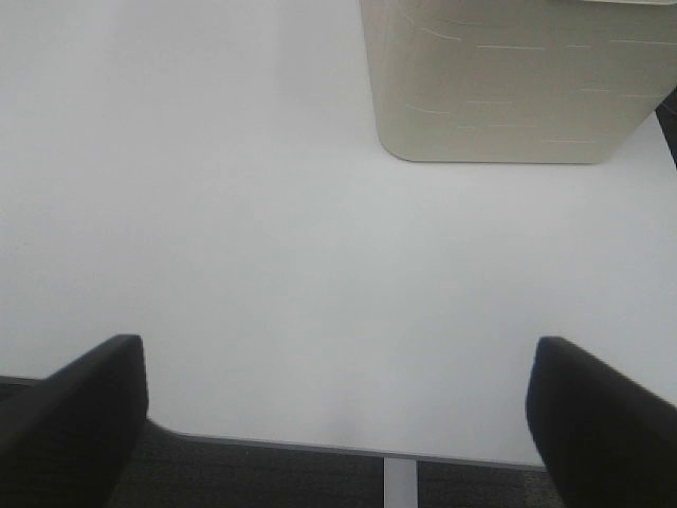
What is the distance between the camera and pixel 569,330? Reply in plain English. That's 34.5 cm.
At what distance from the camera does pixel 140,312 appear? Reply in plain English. I'd estimate 32.1 cm.
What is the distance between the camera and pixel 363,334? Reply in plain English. Its depth is about 32.8 cm.
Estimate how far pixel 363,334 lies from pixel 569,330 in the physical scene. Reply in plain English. Roughly 13.5 cm in a straight line.
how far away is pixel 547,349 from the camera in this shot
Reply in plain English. Its depth is about 11.3 cm.
